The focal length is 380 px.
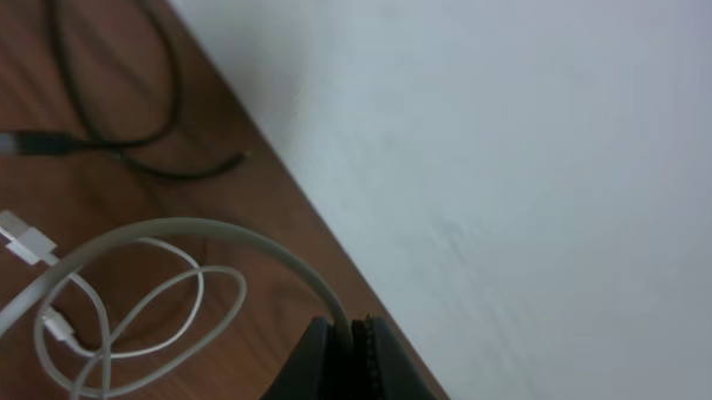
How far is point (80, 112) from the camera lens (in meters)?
0.28

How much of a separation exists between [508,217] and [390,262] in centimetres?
15.4

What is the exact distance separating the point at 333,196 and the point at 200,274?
0.15 metres

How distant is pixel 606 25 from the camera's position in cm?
21.5

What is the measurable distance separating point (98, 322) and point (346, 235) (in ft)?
0.82

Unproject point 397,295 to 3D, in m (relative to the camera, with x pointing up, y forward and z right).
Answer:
(-0.118, 0.475, 0.051)

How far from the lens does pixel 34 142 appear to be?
25.6 cm

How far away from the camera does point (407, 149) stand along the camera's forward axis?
13.01 inches

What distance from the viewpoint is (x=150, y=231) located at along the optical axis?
0.985 ft

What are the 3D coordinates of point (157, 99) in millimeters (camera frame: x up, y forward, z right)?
(86, 324, -170)

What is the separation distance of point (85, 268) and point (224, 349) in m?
0.13

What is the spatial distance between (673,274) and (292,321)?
1.085 ft

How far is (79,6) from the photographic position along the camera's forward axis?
29.0cm

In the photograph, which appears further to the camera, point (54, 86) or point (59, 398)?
point (54, 86)

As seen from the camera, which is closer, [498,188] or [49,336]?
[49,336]

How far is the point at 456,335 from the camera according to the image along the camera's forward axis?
474 millimetres

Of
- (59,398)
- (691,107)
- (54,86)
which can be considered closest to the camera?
(691,107)

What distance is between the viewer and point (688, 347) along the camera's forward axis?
32.8 cm

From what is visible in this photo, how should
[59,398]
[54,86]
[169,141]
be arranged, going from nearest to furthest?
[59,398]
[54,86]
[169,141]

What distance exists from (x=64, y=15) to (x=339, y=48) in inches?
8.17

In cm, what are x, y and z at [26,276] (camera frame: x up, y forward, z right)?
(-5.0, 24.3, -21.5)

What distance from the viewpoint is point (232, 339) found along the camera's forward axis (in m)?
0.34
